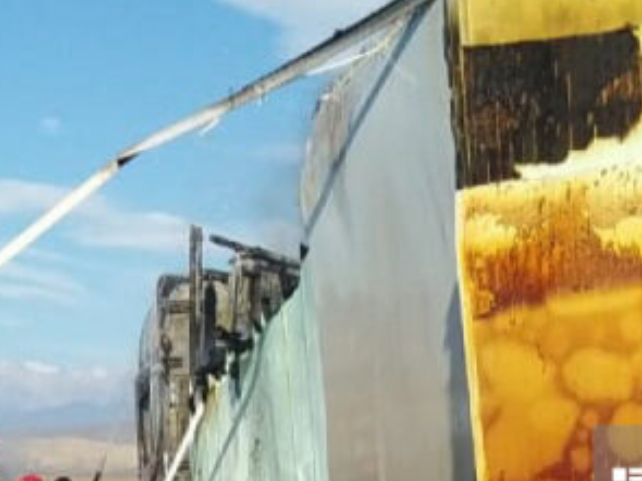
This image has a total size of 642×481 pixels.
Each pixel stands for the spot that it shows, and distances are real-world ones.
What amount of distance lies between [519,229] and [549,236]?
0.14 meters

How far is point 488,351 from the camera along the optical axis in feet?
25.1

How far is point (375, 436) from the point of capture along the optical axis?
34.3 ft

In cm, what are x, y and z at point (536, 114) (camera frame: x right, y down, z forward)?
(83, -48, 755)

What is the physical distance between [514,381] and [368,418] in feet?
10.1

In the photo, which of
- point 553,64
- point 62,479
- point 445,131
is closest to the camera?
point 553,64

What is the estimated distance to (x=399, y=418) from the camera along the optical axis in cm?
997

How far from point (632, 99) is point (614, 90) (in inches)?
3.2

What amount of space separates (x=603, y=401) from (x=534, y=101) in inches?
46.6

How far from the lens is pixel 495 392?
7.63 metres

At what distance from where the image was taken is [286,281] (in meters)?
12.7

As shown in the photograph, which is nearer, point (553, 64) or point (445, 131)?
point (553, 64)

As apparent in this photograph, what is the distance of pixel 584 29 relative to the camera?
741 cm

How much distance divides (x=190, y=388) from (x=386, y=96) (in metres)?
6.76

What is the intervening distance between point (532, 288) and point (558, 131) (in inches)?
24.0

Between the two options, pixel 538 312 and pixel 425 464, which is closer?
pixel 538 312

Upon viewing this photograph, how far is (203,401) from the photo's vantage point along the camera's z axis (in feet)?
51.3

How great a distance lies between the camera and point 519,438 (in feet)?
24.8

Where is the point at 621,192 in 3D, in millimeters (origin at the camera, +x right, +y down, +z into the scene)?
(1124, -180, 7353)

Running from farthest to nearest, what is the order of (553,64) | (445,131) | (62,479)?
(62,479) → (445,131) → (553,64)

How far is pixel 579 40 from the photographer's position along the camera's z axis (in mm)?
7424

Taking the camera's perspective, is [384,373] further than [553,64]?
Yes

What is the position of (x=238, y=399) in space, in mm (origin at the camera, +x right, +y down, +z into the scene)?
(-603, 1160, 14449)
